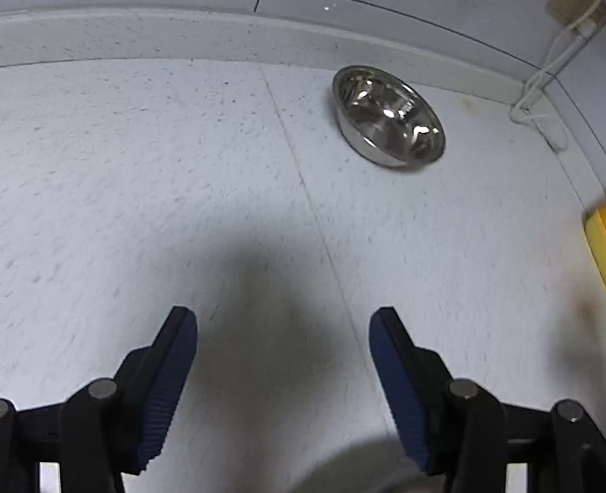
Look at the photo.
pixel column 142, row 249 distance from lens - 238 mm
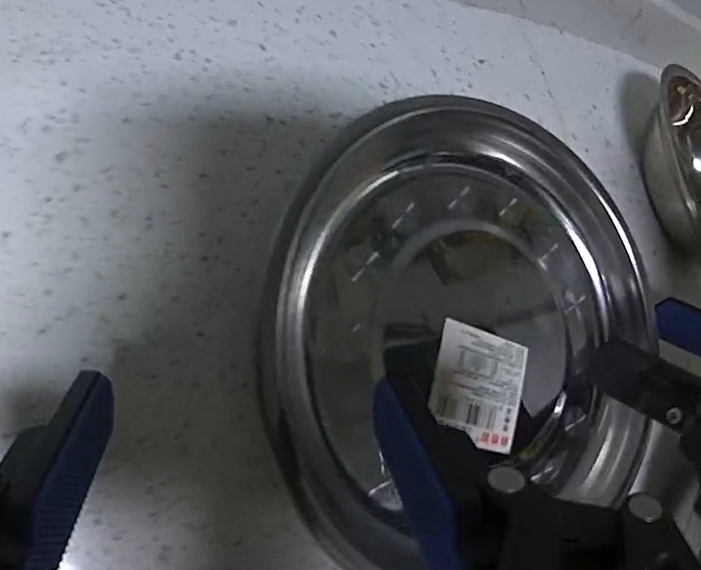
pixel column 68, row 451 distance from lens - 80 mm
